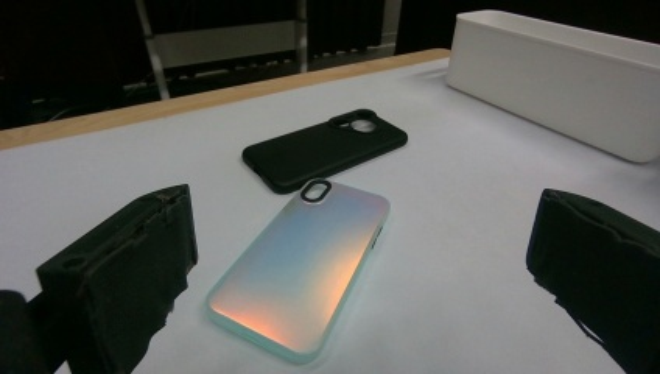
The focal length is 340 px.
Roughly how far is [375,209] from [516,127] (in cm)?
25.6

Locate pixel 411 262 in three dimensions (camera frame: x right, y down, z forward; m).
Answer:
(0.058, 0.053, 0.236)

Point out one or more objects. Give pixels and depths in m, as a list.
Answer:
- iridescent phone case (304,270): 0.221 m
- black phone case (327,147): 0.333 m

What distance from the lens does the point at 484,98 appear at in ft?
1.492

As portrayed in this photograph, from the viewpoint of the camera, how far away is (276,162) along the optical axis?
307mm

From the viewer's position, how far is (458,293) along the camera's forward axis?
0.217 metres

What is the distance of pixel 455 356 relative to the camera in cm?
18.5

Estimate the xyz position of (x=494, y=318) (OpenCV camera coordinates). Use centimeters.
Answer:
(10.1, 8.0, 20.4)

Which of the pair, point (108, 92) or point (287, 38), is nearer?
point (108, 92)

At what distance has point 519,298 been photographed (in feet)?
0.710

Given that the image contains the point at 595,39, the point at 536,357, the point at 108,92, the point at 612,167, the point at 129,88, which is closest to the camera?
the point at 536,357

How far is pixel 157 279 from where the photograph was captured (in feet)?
0.240

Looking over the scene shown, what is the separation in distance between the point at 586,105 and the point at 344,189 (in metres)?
0.290

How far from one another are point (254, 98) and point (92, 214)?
24.1 centimetres

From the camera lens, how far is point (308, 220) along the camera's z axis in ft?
0.838

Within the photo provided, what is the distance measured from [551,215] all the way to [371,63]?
0.594 m

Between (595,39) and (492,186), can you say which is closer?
(492,186)

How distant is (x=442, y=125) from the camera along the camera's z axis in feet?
1.322
